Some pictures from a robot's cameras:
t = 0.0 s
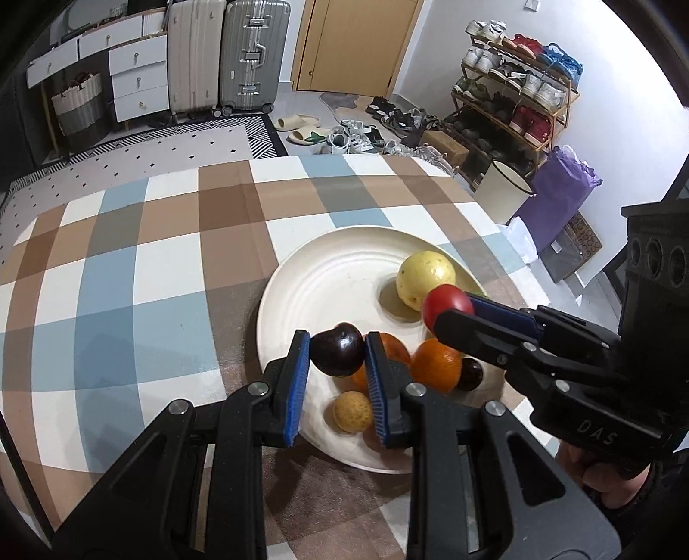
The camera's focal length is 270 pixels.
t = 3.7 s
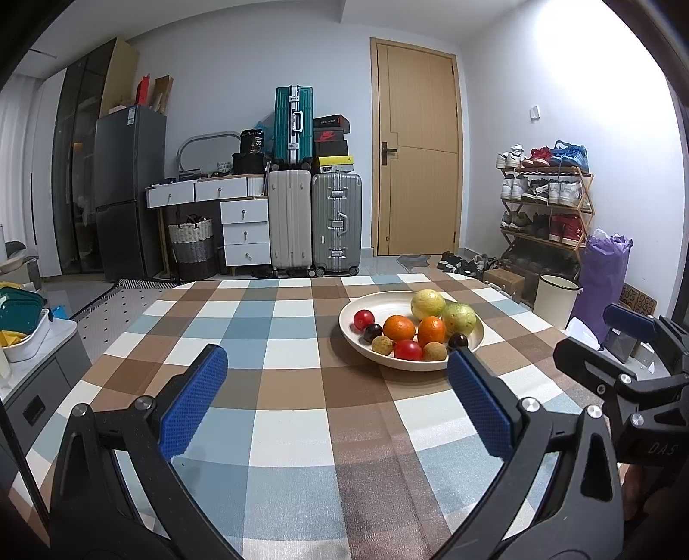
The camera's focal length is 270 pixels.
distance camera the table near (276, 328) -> 36.5 centimeters from the camera.
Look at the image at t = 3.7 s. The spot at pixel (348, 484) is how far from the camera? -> Roughly 14.4 centimeters from the viewpoint.
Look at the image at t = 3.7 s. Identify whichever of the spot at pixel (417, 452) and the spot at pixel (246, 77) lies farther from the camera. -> The more distant is the spot at pixel (246, 77).
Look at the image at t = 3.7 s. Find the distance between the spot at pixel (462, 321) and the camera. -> That's 30.2 centimeters.
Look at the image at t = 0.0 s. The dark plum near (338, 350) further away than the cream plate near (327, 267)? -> No
